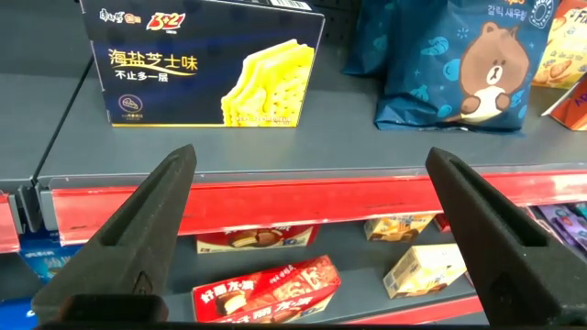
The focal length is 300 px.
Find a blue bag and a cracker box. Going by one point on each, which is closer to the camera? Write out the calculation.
Blue bag: pixel (459, 63), depth ≈ 30.4 cm
Cracker box: pixel (203, 63), depth ≈ 23.2 cm
Compare the depths: 23.2 < 30.4
Closer: cracker box
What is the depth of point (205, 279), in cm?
60.0
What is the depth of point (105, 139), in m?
0.237
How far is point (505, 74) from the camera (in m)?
0.323
